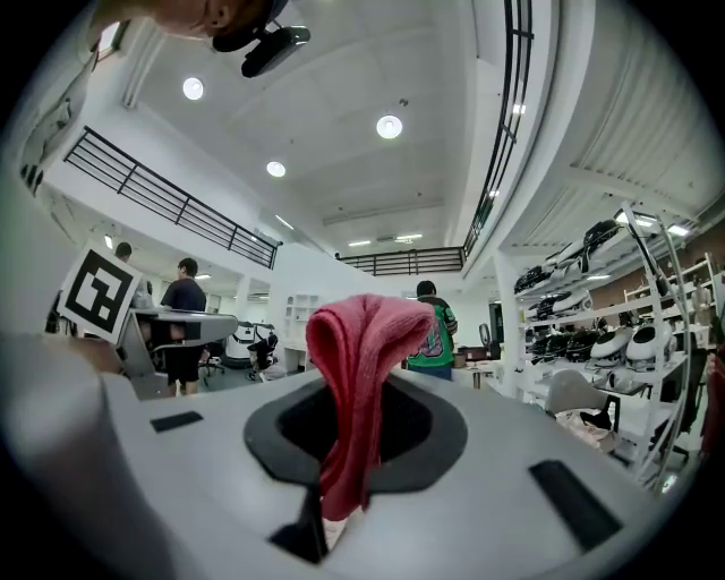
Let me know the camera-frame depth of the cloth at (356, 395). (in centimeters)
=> 7.8 centimeters
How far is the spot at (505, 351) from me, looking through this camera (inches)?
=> 78.5 inches
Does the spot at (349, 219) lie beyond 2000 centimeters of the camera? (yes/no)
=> no
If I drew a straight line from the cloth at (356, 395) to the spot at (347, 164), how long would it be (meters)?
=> 5.519 meters
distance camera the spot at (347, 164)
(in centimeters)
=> 432.0 centimeters
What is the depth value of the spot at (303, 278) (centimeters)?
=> 433.8 centimeters
